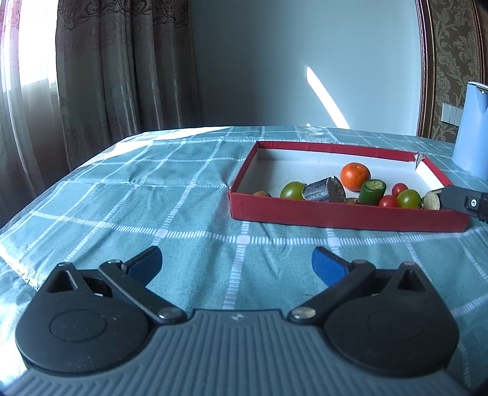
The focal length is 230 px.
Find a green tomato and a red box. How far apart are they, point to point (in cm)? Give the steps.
Green tomato: at (292, 191), depth ≈ 23.9 cm
Red box: at (271, 164), depth ≈ 37.6 cm
Difference across the image ≈ 4.7 cm
Depth difference = 37.6 - 23.9 = 13.7 cm
Straight-line distance = √(difference across the image² + depth difference²) = √(4.7² + 13.7²) = 14.5 cm
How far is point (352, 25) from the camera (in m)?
0.760
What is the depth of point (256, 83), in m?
1.109
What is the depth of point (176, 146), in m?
0.495
